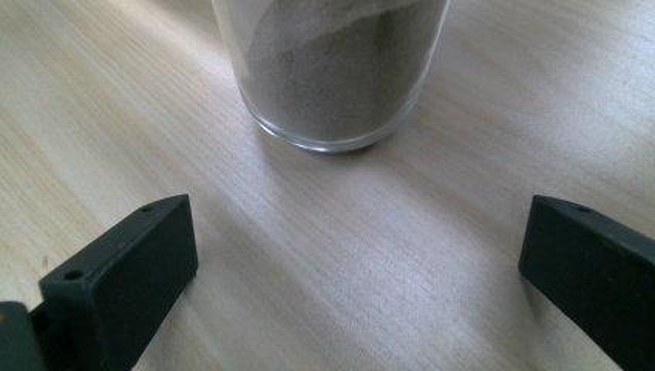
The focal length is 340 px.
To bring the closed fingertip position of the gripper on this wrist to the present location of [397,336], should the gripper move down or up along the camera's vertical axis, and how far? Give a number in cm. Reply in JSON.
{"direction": "down", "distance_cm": 4.2}

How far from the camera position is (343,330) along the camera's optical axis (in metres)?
0.108

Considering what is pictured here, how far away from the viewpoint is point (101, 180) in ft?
0.432

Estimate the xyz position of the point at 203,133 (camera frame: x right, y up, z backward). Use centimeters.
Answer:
(-5.2, 2.2, -14.2)

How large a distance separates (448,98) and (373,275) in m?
0.086

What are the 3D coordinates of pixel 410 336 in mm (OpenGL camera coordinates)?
(27, -49, -108)

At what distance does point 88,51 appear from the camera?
16.2 cm

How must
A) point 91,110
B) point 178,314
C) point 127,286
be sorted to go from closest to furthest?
point 127,286 < point 178,314 < point 91,110

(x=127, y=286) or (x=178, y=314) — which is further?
(x=178, y=314)

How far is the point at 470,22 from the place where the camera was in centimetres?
17.4

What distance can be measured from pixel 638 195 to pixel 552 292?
8.4 centimetres

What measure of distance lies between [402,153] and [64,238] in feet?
0.432

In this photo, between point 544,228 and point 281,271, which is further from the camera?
point 281,271

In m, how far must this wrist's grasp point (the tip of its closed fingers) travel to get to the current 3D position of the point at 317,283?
0.030

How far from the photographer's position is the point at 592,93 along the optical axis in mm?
153

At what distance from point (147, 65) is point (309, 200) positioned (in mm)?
105

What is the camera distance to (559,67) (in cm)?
16.0

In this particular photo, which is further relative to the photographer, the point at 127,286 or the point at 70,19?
the point at 70,19

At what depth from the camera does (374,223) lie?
0.410 feet

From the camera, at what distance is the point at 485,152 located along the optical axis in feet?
0.455

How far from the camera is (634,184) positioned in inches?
5.17

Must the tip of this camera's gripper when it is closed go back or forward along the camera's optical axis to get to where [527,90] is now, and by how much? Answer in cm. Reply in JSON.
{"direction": "forward", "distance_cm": 4.1}

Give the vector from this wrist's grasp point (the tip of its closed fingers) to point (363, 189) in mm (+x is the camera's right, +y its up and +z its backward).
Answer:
(5, 5, -18)

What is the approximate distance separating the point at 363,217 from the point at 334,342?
44 millimetres

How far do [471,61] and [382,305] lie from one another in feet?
0.400

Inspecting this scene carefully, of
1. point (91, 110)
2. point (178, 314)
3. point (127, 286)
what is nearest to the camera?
point (127, 286)

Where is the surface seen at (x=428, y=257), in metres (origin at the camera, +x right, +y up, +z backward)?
(0.036, -0.026, -0.119)
